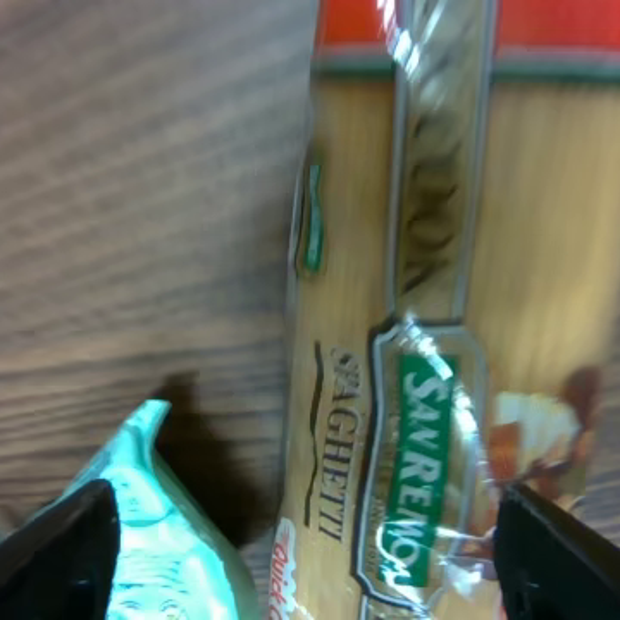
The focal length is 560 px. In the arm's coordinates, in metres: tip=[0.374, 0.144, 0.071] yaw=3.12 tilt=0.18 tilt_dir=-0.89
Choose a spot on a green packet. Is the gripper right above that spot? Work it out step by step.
Green packet: pixel (181, 579)
Going straight down, the gripper lands at: (326, 398)
Error right in the picture ≈ -0.042 m
Error up in the picture ≈ -0.063 m
Picture right, in the arm's axes = (cos(yaw), sin(yaw)) = (cos(3.12), sin(3.12)) = (-1.000, 0.022)
Picture up, in the arm's axes = (-sin(yaw), cos(yaw)) = (-0.022, -1.000)
Move = error right × picture right + error up × picture up = -0.042 × (-1.000, 0.022) + (-0.063) × (-0.022, -1.000) = (0.043, 0.062) m
New position = tip + move = (0.374, 0.144) + (0.043, 0.062) = (0.417, 0.206) m
Length of the move = √(0.043² + 0.062²) = 0.075 m
Lined up (within 0.02 m)? 0.075 ≥ 0.02, so no
